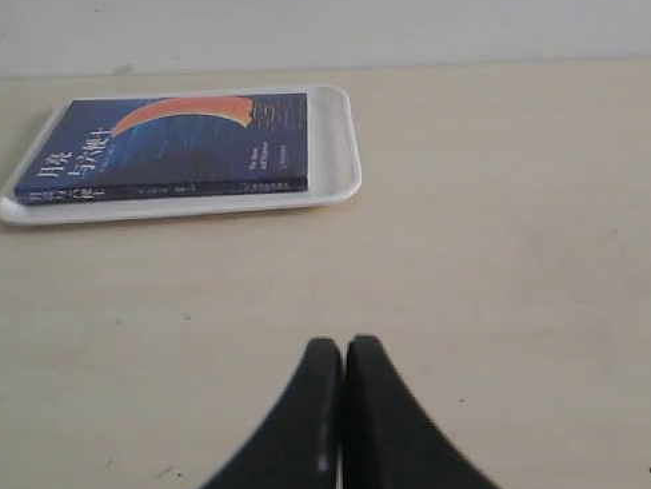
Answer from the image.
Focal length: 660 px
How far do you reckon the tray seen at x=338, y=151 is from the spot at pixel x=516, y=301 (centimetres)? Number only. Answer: 20.3
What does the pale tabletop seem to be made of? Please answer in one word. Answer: Wood
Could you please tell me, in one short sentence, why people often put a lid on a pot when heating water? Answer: A lid keeps heat in, so the water boils sooner.
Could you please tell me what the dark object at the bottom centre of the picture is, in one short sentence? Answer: It is the pair of dark fingers of a gripper.
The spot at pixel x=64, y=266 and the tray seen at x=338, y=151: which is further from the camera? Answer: tray seen at x=338, y=151
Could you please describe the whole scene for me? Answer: A dark blue book with an orange crescent shape on its cover lies on a white tray, toward the upper left of a pale, wood-coloured surface. The tips of a dark gripper reach in from the bottom of the picture, and the rest of the surface is mostly bare apart from a few small marks.
